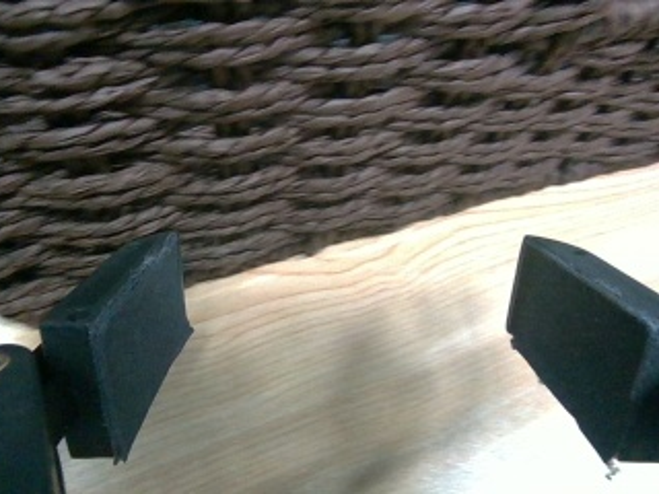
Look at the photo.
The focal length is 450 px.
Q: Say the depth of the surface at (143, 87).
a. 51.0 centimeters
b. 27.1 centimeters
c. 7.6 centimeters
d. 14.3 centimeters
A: c
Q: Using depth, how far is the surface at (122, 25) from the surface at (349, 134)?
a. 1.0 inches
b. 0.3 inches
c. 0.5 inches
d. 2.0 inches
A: d
